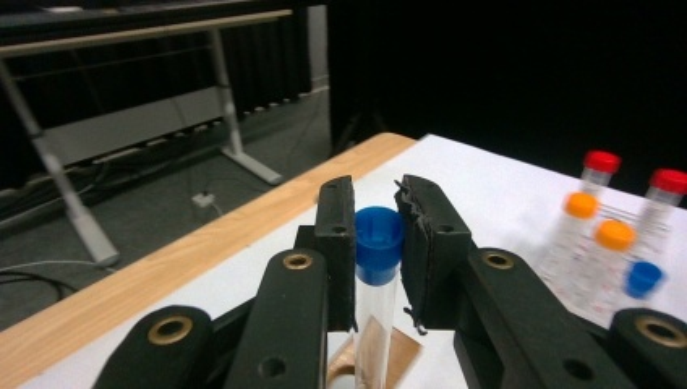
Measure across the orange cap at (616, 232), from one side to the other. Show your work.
Real size ≈ 2.0 cm
Opposite edges: (611, 249), (620, 221)
Size in the image = √((620 - 611)² + (249 - 221)²) = 29 px
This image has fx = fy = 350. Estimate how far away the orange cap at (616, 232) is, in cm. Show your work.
Depth = focal length · real size / size in the image = 350 · 2.0 / 29 = 24.1 cm
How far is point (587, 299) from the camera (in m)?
0.246
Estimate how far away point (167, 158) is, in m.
1.889
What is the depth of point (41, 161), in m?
1.666
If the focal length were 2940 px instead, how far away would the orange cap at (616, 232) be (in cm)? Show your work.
Depth = focal length · real size / size in the image = 2940 · 2.0 / 29 = 202.8 cm
